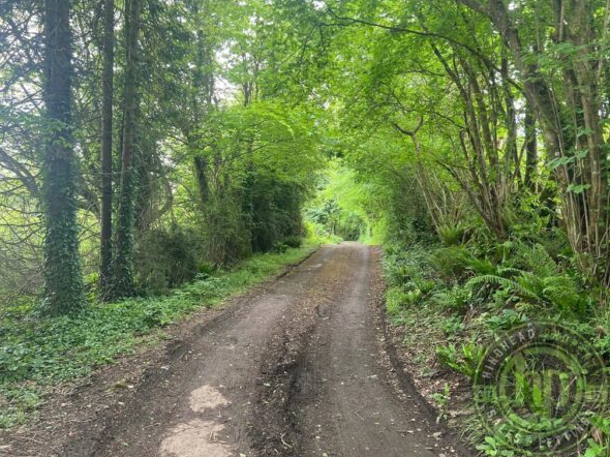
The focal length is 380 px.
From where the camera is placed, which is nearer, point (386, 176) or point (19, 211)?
point (19, 211)

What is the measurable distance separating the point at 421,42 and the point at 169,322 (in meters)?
7.13

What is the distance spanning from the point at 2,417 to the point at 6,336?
302 centimetres

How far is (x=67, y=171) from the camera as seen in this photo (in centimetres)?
758

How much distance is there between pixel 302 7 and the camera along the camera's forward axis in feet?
18.6

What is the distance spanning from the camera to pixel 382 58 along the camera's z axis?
7.44 meters

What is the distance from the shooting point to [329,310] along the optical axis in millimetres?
8658

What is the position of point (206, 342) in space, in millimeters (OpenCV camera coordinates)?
(-1637, 1894, 6327)

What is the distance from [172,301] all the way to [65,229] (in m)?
2.67

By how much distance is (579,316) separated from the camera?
4317 millimetres

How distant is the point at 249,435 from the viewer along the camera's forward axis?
12.1 feet

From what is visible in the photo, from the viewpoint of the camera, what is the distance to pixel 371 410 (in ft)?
13.8

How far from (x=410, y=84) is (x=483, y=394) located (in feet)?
28.8

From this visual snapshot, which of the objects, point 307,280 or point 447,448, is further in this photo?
point 307,280

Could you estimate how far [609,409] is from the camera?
10.3ft

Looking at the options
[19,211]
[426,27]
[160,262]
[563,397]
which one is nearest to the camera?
[563,397]

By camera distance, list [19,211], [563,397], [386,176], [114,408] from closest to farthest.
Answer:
[563,397]
[114,408]
[19,211]
[386,176]

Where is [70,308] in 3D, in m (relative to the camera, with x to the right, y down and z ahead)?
(-4.59, 1.57, 7.47)

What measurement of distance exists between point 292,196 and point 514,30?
50.7ft

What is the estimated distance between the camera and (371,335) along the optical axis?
6.88 meters

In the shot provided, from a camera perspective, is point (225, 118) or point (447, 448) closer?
point (447, 448)

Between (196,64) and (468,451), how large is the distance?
1224 cm

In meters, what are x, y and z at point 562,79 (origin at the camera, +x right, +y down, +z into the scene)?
(3.17, -1.84, 4.70)
